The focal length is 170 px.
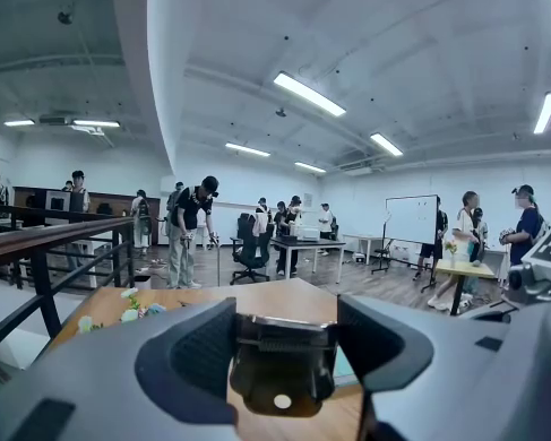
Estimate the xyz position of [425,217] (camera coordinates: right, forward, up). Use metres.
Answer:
(2.535, 2.295, 0.026)

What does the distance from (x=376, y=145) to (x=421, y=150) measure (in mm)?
1206

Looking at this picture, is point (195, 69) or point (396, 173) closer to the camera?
point (195, 69)

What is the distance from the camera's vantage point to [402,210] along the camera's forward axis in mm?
2752

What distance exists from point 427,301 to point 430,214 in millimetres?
1406

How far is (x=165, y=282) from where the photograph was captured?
7.116 ft

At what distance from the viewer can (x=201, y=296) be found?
0.635m

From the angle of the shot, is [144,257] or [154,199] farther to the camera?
[154,199]

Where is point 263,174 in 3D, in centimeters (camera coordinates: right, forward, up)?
(-39.2, 514.9, 141.8)

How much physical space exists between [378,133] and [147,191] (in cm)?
528.9

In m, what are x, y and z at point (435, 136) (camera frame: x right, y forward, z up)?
(3.695, 2.772, 1.942)

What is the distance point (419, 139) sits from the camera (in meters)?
3.123

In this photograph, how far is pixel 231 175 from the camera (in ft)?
15.587

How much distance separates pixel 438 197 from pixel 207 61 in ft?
13.861

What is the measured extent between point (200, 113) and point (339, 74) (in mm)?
2837

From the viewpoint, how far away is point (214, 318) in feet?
0.285

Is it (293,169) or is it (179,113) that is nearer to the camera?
(179,113)

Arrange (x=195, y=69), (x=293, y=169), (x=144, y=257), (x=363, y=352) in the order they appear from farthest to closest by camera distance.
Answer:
(x=293, y=169), (x=144, y=257), (x=195, y=69), (x=363, y=352)

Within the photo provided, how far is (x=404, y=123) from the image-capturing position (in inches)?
110.20

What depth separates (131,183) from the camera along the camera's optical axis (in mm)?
3504

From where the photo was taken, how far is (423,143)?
3.025 meters

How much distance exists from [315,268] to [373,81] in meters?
3.478

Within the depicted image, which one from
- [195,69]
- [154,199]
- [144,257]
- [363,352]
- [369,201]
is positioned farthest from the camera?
[369,201]
